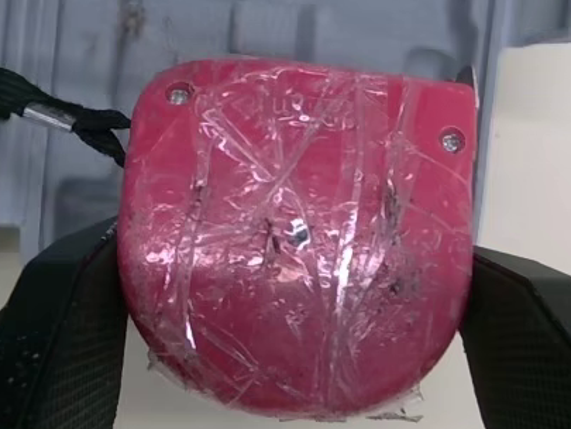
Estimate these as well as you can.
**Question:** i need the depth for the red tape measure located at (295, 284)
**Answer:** ~82 mm

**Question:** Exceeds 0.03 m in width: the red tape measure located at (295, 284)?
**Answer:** yep

